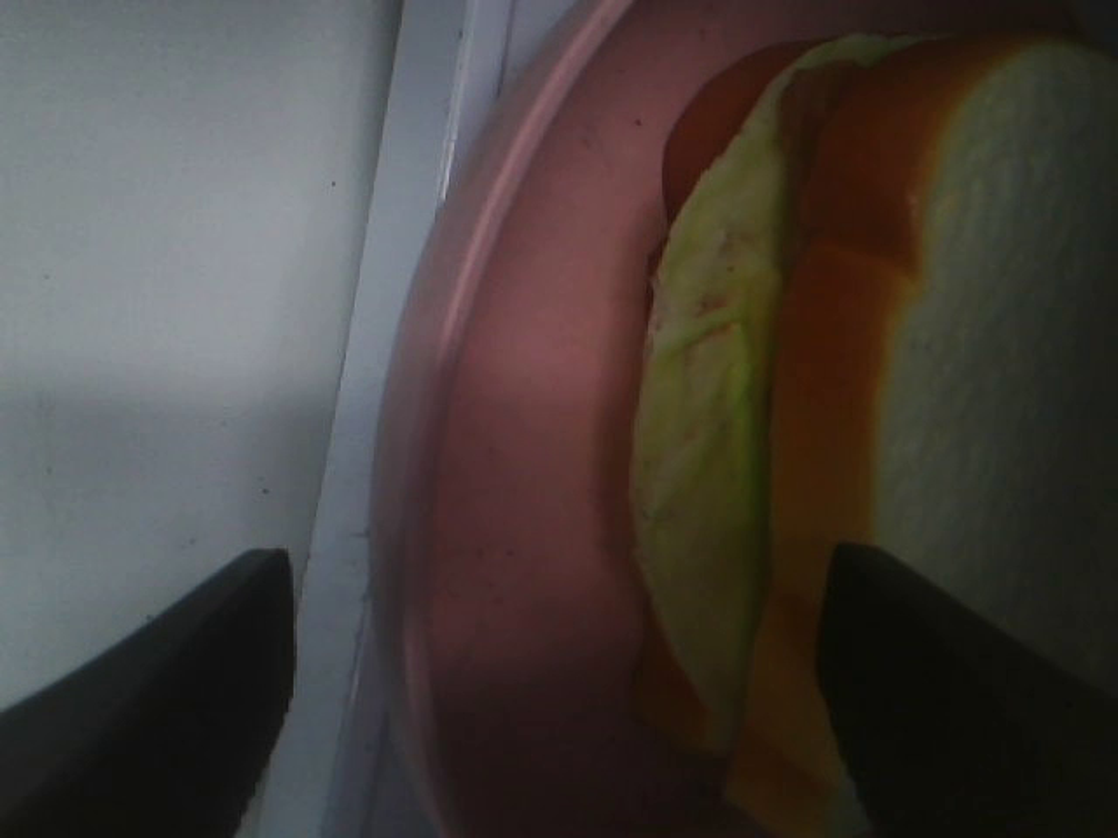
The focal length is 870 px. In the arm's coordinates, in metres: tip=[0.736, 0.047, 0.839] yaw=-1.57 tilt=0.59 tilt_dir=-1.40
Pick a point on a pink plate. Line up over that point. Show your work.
Pink plate: pixel (526, 526)
Spot straight below the gripper: (438, 521)
Gap right in the picture: about 0.018 m
Gap up in the picture: about -0.006 m
Picture right, in the arm's axes = (cos(yaw), sin(yaw)) = (cos(-1.57), sin(-1.57)) = (0.001, -1.000)
Picture up, in the arm's axes = (-sin(yaw), cos(yaw)) = (1.000, 0.001)
Move = gap right * picture right + gap up * picture up = 0.018 * (0.001, -1.000) + (-0.006) * (1.000, 0.001) = (-0.006, -0.018) m
Goal = tip + move = (0.736, 0.047) + (-0.006, -0.018) = (0.730, 0.029) m
Distance to move = sqrt((-0.006)^2 + (-0.018)^2) = 0.019 m
Lined up to begin with (within 0.02 m)? 0.019 < 0.02, so yes
